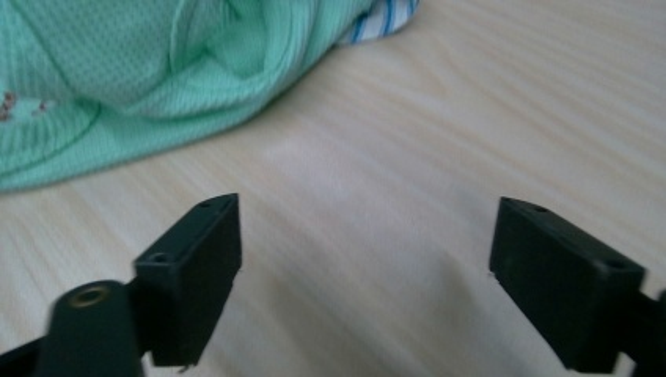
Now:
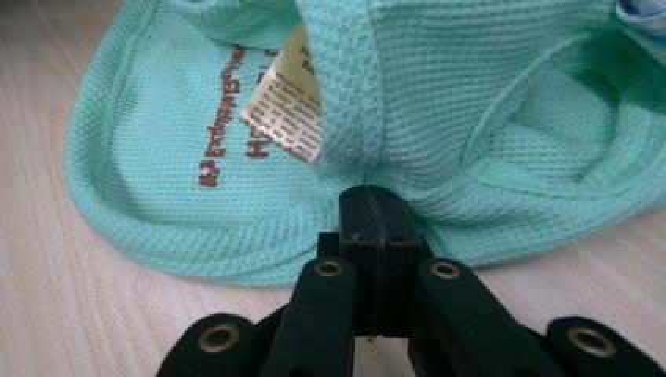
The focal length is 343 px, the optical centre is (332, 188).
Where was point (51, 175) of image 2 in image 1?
out of view
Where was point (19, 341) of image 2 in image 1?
out of view
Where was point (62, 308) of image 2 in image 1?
out of view
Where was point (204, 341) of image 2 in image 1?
on the gripper
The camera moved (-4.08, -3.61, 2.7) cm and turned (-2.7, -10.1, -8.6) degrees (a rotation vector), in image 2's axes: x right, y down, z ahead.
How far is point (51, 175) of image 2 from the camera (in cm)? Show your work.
Match in image 1: out of view, so can't triangulate
Estimated depth ≈ 14.1 cm
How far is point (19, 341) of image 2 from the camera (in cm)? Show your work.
Match in image 1: out of view, so can't triangulate
Estimated depth ≈ 11.5 cm
